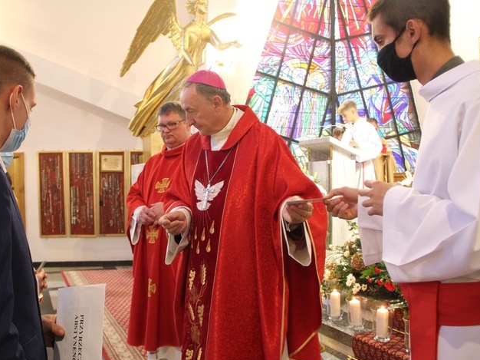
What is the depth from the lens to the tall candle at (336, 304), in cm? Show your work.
Edge pixels: (335, 289), (335, 319)
Physical size parallel to the image plane ≈ 27.4 cm
Apparent size = 319 - 289 = 30 px
Focal length ≈ 460 px
Depth = focal length * physical size / apparent size = 460 * 27.4 / 30 = 420.1 cm
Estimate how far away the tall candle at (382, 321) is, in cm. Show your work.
Edge pixels: (382, 305), (381, 341)
Physical size parallel to the image plane ≈ 27.8 cm
Apparent size = sqrt((382 - 381)^2 + (341 - 305)^2) = 36 px
Depth = focal length * physical size / apparent size = 460 * 27.8 / 36 = 355.2 cm
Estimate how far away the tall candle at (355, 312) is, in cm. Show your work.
Edge pixels: (354, 296), (356, 328)
Physical size parallel to the image plane ≈ 27.7 cm
Apparent size = sqrt((356 - 354)^2 + (328 - 296)^2) = 32 px
Depth = focal length * physical size / apparent size = 460 * 27.7 / 32 = 398.2 cm
